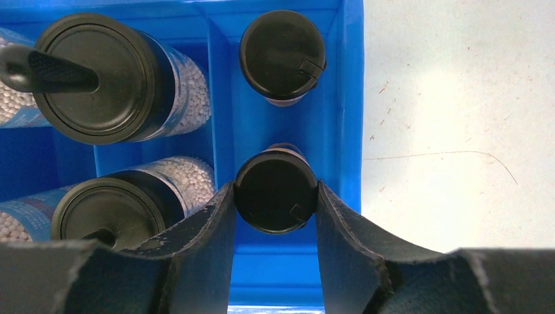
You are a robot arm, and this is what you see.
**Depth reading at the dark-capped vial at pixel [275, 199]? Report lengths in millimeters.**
Maybe 114 millimeters.

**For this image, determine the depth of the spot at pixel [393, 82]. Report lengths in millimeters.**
Maybe 235 millimeters.

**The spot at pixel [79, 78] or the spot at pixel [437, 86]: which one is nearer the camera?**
The spot at pixel [79, 78] is closer to the camera.

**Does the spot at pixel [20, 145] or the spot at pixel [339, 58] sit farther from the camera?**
The spot at pixel [20, 145].

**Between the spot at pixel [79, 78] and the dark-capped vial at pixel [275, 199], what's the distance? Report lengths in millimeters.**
Estimated: 97 millimeters.

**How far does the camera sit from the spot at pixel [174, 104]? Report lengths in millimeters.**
Estimated at 158 millimeters.

